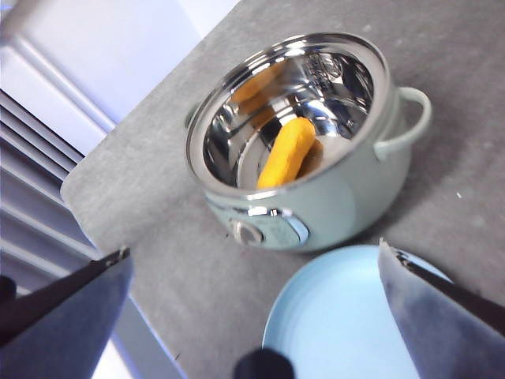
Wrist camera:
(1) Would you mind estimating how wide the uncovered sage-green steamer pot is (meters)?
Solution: approx. 0.230 m
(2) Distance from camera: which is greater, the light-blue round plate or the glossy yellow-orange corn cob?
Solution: the glossy yellow-orange corn cob
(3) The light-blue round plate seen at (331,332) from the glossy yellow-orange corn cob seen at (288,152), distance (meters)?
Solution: approx. 0.198 m
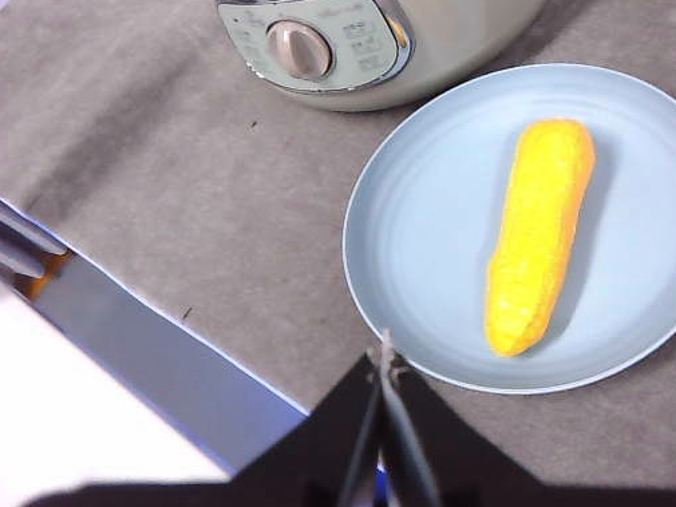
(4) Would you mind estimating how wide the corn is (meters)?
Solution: approx. 0.037 m
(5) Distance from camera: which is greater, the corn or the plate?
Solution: the plate
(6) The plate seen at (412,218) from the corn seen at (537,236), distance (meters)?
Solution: approx. 0.090 m
